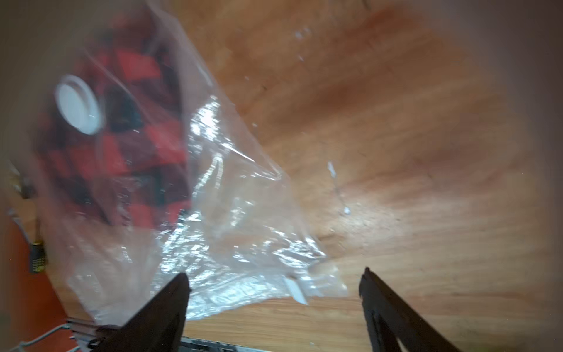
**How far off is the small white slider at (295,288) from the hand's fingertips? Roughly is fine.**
124 millimetres.

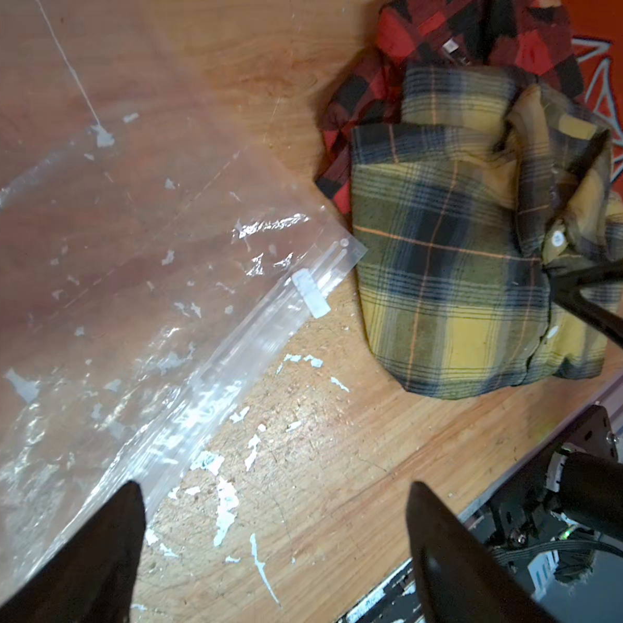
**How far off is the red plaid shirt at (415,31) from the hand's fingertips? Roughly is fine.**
317 millimetres.

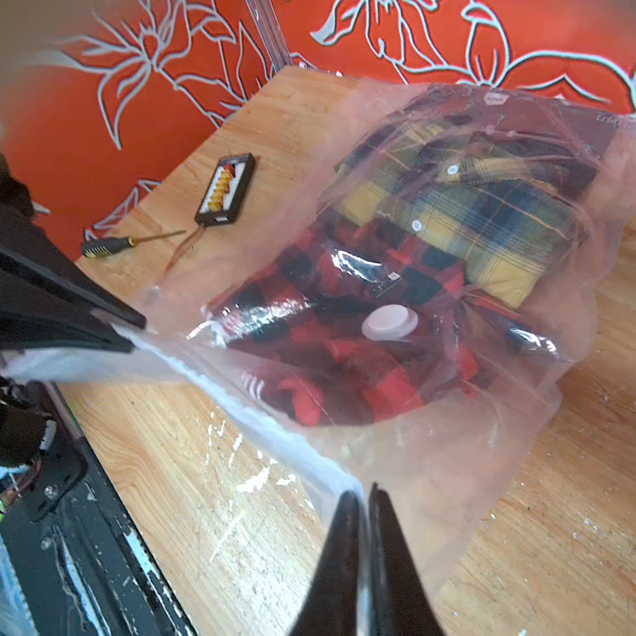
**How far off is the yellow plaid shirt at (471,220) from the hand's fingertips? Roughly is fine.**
324 millimetres.

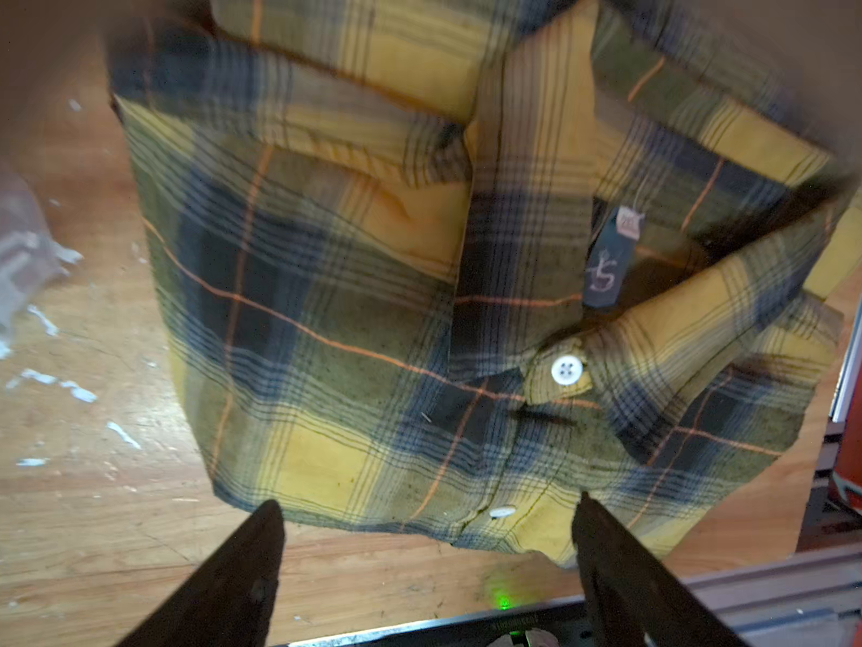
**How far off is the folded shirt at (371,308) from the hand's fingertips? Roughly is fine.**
74 millimetres.

